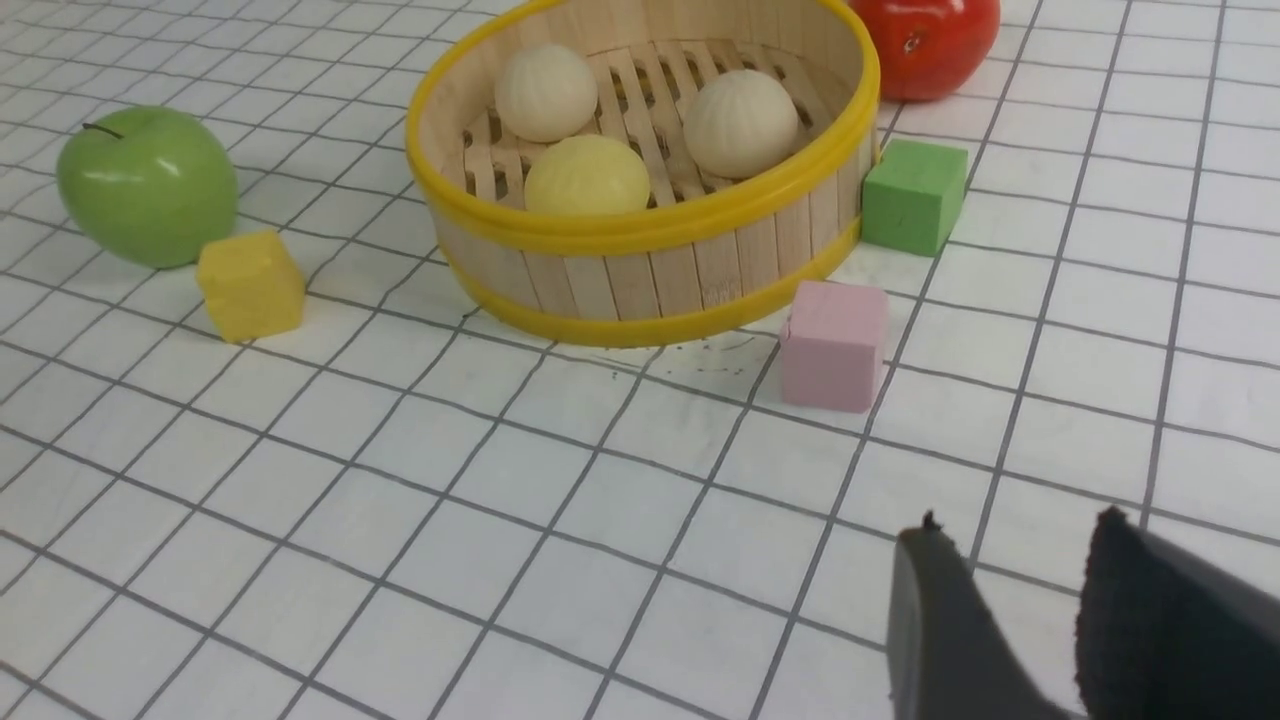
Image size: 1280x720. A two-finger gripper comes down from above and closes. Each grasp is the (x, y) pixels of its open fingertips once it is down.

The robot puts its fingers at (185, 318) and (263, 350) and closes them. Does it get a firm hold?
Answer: No

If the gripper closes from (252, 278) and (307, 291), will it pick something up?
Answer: No

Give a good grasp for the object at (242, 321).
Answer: [[203, 314], [324, 285]]

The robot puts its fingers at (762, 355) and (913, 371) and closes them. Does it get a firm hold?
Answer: Yes

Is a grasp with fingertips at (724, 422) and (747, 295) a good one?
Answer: No

